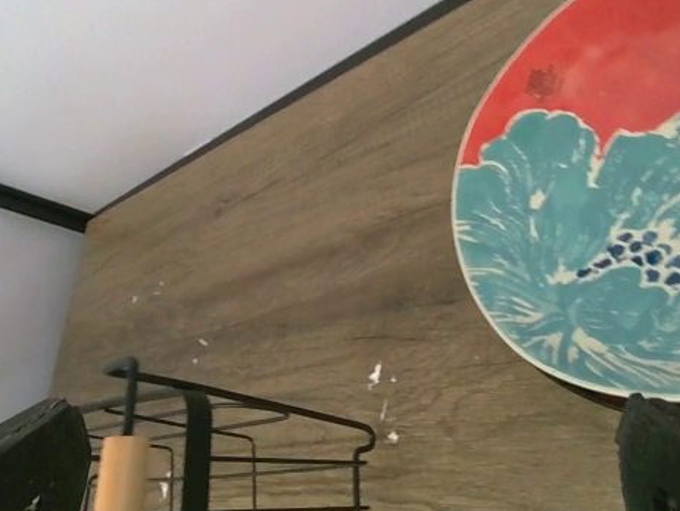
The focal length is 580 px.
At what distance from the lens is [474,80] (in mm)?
422

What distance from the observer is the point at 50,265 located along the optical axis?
3.036 ft

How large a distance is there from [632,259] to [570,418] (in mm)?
98

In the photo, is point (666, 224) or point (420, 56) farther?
point (420, 56)

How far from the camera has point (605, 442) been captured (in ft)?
0.96

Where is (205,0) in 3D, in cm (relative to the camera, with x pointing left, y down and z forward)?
(12.5, -23.6, 51.9)

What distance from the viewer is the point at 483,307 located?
0.29 m

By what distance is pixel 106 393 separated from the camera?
2.291 ft

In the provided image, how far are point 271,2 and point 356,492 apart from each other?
417mm

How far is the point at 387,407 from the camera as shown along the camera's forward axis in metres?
0.40

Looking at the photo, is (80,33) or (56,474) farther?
(80,33)

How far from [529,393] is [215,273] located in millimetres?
367

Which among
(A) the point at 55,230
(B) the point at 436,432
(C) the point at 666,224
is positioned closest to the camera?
(C) the point at 666,224

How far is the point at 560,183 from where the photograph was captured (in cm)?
29.6

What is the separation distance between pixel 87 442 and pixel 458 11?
1.470 feet

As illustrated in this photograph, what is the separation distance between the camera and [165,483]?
55.6cm

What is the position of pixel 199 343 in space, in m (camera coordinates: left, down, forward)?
(0.142, 0.089, 0.586)

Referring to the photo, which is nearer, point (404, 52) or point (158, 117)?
point (404, 52)

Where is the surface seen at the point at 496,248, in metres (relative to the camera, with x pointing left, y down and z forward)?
(-0.083, -0.004, 0.304)

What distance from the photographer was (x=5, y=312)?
0.86 meters

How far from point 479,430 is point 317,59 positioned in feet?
1.32

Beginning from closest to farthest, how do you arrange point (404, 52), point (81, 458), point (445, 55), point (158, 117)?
1. point (81, 458)
2. point (445, 55)
3. point (404, 52)
4. point (158, 117)

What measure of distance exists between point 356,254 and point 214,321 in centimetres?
19.4
